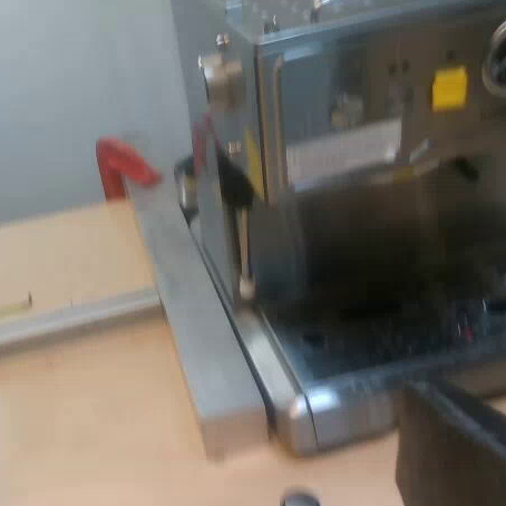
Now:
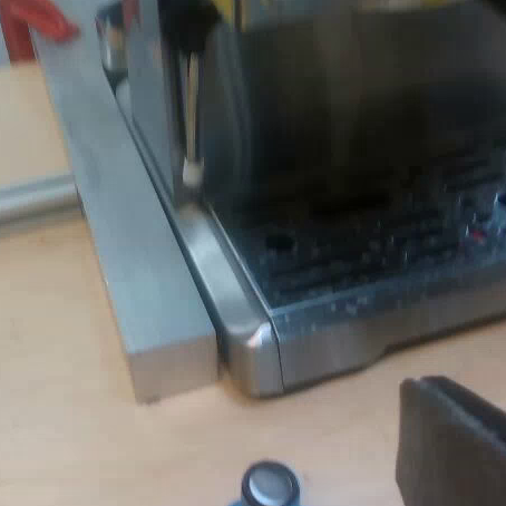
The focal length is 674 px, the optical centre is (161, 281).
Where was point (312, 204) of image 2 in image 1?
[340, 310]
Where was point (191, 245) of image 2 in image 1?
[246, 341]
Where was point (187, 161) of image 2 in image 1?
[243, 279]
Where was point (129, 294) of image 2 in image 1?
[201, 377]
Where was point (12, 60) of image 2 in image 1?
[108, 198]
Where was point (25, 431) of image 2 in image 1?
[123, 481]
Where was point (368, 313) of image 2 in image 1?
[381, 392]
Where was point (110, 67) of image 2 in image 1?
[185, 205]
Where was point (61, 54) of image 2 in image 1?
[148, 195]
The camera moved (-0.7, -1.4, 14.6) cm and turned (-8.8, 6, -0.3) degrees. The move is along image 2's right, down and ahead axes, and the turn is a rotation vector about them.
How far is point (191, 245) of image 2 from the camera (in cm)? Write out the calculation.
Match in image 1: (246, 341)
Lens distortion: small
Corrected for the turn = (246, 341) rotated by (8.8, -6, 0.3) degrees = (175, 237)
Shift in x = 175 - 191 = -16 px
Pixels from centre = 175 - 161 = 14 px
Depth = (focal length * move right - pixels from centre * move ahead) / shift = (674 * (-0.7) - 14 * 14.6) / (-16) = (-471.8 - 204.4) / (-16) = -676.2 / (-16) = 42.3 cm
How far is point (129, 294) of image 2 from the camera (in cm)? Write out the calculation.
Match in image 1: (201, 377)
Lens distortion: small
Corrected for the turn = (201, 377) rotated by (8.8, -6, 0.3) degrees = (130, 273)
Shift in y = 273 - 294 = -21 px
Pixels from centre = 273 - 281 = -8 px
Depth = (focal length * move down - pixels from centre * move ahead) / shift = (674 * (-1.4) - (-8) * 14.6) / (-21) = (-943.6 - (-116.8)) / (-21) = -826.8 / (-21) = 39.4 cm
